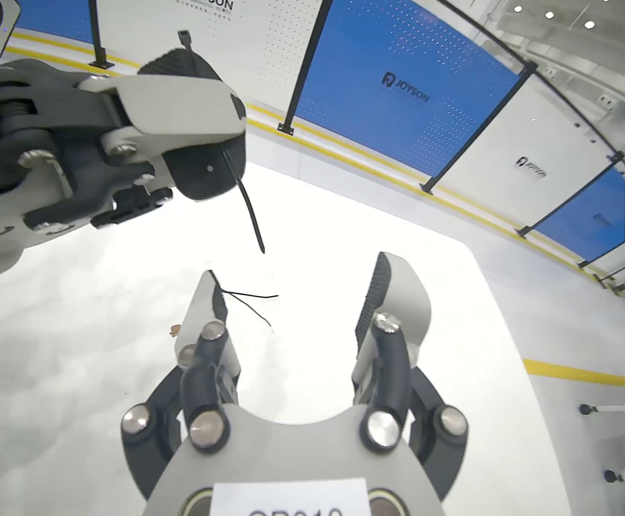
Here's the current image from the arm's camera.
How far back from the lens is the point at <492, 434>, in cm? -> 30.1 centimetres from the camera.
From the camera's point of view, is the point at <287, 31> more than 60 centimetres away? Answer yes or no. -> yes
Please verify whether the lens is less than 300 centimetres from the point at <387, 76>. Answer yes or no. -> yes
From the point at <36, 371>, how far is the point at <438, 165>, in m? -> roughly 2.664 metres
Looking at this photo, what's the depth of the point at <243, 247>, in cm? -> Looks like 33.9 centimetres.
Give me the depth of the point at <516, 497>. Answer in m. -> 0.257 metres from the camera.
